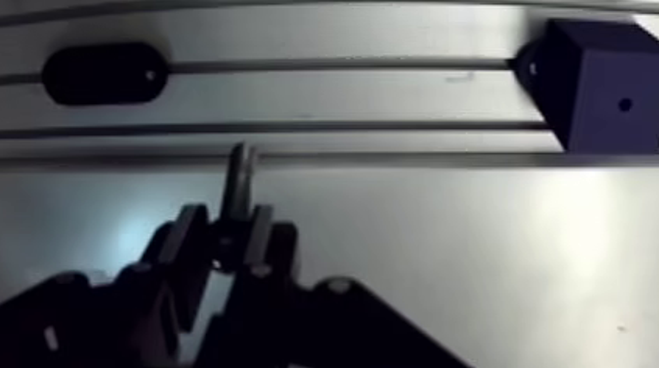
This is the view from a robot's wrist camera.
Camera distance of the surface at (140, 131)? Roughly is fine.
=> about 18 in
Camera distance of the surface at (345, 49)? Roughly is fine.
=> about 16 in
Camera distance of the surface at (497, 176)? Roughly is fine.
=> about 18 in
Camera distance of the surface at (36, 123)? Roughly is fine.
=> about 18 in
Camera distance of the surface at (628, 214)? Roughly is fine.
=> about 19 in
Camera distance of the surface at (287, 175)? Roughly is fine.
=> about 18 in
